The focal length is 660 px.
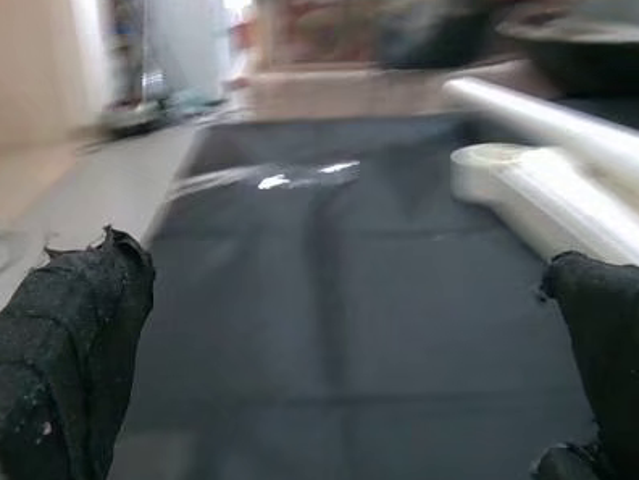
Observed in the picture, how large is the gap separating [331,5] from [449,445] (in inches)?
37.77

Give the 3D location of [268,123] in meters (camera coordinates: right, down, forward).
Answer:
(-0.065, -0.149, 0.836)

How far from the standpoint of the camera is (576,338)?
0.10 metres

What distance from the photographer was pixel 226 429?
31.7cm

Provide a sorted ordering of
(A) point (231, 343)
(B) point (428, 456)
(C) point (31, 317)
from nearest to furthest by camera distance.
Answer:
(C) point (31, 317)
(B) point (428, 456)
(A) point (231, 343)

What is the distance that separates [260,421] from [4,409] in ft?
0.89

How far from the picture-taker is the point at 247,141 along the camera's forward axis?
76.3 centimetres

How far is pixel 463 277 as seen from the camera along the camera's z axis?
0.45 metres

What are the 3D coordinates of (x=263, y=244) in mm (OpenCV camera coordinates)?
(-42, 3, 500)

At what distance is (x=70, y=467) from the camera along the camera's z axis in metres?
0.07

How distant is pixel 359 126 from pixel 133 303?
0.72 metres

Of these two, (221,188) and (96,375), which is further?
(221,188)

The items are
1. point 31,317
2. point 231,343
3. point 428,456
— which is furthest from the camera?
point 231,343

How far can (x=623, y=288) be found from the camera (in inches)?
3.38

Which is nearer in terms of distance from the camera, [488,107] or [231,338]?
[231,338]

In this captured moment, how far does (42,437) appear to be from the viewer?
0.222ft

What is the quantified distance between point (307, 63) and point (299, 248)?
0.74 meters

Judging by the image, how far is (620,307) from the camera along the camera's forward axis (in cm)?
8.6

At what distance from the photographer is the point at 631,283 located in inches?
3.35

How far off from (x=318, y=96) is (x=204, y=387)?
86.9 centimetres

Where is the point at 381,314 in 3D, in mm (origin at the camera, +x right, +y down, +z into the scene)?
(38, 45, 406)

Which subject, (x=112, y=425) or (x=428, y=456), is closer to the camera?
(x=112, y=425)

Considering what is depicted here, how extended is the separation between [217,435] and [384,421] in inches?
3.11
